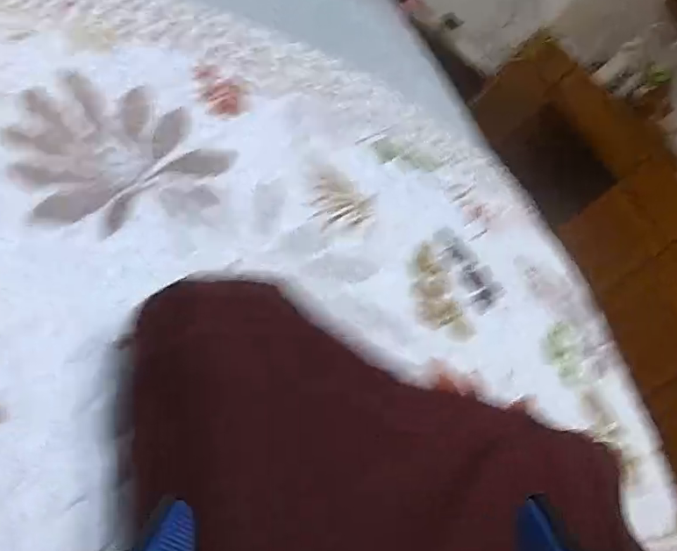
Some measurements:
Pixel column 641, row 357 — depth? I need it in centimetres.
152.0 cm.
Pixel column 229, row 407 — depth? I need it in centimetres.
22.3 cm.
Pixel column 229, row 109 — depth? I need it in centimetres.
46.6 cm.
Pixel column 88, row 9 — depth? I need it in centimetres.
45.8 cm.
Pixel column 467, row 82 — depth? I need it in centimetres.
195.1 cm.
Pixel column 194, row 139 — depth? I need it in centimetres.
40.3 cm.
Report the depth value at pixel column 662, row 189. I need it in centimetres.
159.8 cm.
